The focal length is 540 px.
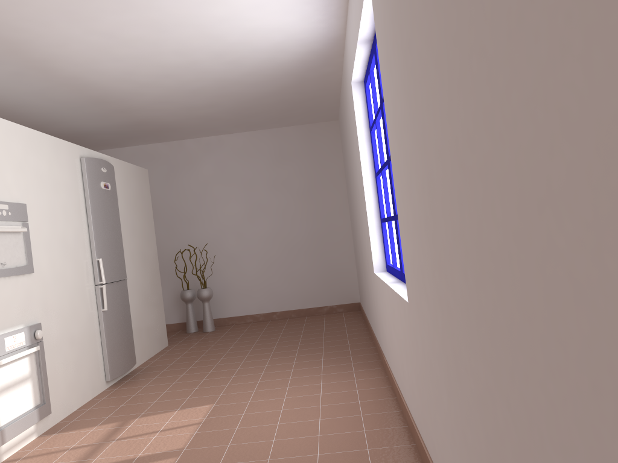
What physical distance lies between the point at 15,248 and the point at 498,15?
3283 mm

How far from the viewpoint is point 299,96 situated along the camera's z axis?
5594 millimetres

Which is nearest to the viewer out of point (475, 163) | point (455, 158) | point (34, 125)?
point (475, 163)

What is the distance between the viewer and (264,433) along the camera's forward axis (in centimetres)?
291

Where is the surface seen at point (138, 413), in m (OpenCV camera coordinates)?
(-1.13, 1.21, 3.56)

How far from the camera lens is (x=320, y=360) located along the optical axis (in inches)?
175

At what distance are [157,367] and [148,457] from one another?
2235 millimetres

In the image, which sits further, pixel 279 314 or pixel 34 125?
pixel 279 314

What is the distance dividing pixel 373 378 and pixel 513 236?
9.91 ft

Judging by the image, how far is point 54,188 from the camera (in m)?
3.89

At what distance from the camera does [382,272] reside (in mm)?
3955

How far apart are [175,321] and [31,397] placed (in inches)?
149

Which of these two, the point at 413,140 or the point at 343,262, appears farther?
the point at 343,262

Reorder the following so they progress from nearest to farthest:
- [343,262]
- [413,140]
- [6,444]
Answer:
[413,140], [6,444], [343,262]

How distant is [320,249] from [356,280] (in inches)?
24.4

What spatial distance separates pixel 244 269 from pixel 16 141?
3.87m

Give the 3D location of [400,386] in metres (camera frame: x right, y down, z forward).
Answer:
(0.52, 0.88, 3.05)

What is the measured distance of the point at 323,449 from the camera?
261cm

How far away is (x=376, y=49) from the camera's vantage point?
3093 millimetres

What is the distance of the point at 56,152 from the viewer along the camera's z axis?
13.1 feet

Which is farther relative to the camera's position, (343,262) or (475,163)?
(343,262)

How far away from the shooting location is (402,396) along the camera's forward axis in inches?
116

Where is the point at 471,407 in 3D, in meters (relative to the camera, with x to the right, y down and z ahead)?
(0.40, 0.44, 1.33)
